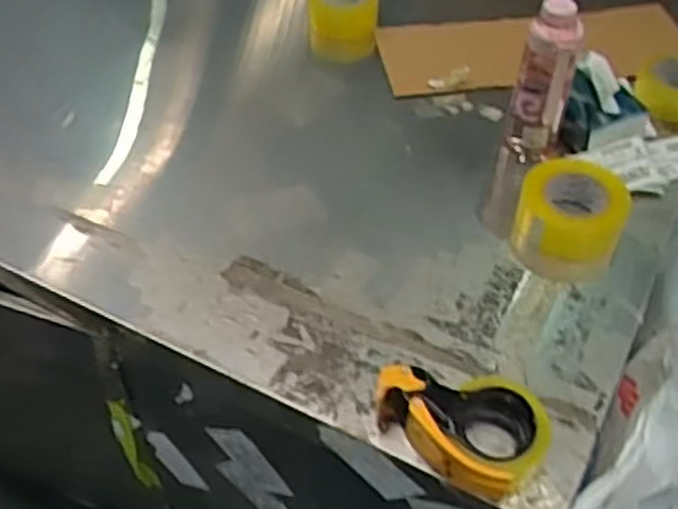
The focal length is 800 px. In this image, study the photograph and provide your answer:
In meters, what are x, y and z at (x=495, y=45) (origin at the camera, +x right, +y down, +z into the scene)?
(0.255, -0.339, 1.309)

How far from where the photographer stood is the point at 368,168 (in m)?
1.090

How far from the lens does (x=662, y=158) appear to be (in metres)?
1.137

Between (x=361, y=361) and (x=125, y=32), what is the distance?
0.752 metres

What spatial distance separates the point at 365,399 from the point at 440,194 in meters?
0.344

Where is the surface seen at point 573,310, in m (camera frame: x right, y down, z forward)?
(0.281, 0.068, 0.961)

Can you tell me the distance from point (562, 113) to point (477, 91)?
0.188 meters

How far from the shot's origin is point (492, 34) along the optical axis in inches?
52.93

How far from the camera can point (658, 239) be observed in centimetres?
105.6

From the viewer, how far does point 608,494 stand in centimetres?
103.0

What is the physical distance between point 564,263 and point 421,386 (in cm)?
33.8

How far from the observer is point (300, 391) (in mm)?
877

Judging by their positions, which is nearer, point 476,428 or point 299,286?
point 476,428

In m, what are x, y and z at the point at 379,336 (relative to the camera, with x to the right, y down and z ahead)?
(0.047, 0.095, 0.925)

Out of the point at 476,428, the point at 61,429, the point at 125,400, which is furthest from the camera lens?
the point at 61,429

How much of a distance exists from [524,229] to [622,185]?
0.136 metres

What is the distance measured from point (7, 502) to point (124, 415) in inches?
24.56

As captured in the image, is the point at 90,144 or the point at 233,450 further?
the point at 90,144

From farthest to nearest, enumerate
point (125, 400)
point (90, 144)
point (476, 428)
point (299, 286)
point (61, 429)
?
point (61, 429) > point (90, 144) > point (125, 400) > point (299, 286) > point (476, 428)

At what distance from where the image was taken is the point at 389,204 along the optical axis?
1061mm

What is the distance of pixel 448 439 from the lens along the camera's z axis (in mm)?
785

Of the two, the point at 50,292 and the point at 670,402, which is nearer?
the point at 50,292

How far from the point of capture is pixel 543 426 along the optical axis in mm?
796
